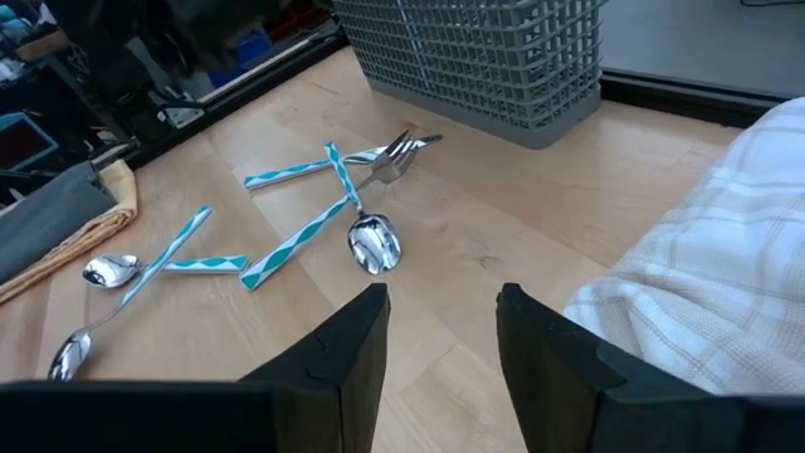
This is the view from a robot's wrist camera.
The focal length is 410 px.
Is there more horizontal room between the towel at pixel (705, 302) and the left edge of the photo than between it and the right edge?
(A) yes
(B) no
A
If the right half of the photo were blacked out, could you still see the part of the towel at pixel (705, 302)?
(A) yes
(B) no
B
